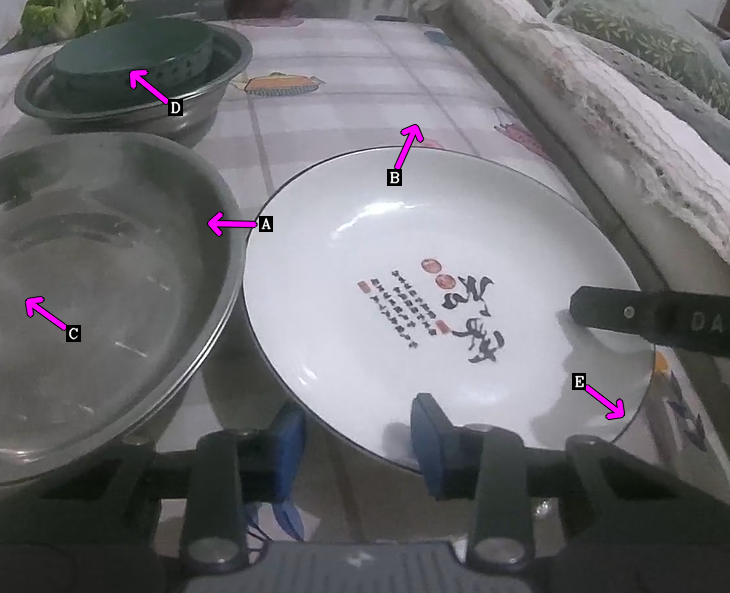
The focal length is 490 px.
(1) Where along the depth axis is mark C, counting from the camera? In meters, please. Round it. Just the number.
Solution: 0.19
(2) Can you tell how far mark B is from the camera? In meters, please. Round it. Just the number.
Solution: 0.34
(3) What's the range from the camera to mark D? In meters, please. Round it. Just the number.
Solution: 0.24
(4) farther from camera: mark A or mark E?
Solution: mark A
